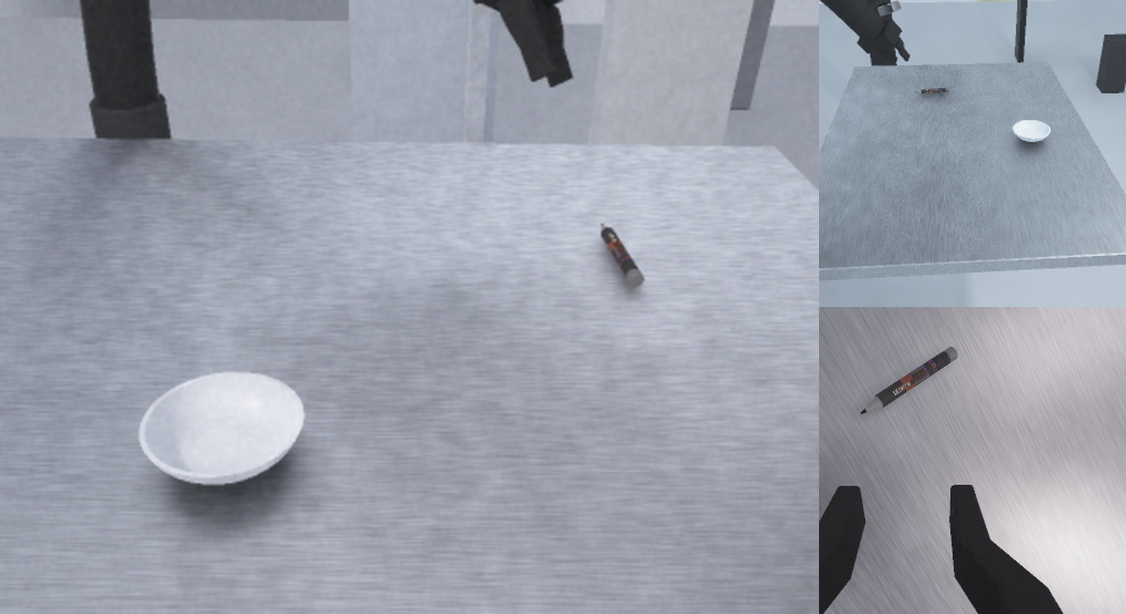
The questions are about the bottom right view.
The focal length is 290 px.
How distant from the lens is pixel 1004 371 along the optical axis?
0.30 m

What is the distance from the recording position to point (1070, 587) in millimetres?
337

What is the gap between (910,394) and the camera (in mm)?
255

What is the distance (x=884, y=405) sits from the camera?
0.23 metres

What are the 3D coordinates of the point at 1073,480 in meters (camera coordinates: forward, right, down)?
(0.343, 0.109, 0.023)

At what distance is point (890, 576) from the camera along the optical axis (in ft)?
0.80

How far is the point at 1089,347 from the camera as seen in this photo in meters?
0.36

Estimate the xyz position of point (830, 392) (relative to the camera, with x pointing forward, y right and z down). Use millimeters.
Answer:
(223, -115, -55)

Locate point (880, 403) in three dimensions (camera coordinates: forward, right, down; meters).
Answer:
(0.232, -0.076, -0.047)

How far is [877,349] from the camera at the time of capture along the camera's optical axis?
0.793ft

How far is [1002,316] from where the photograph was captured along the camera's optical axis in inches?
11.94

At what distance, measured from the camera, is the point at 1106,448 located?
1.207 ft
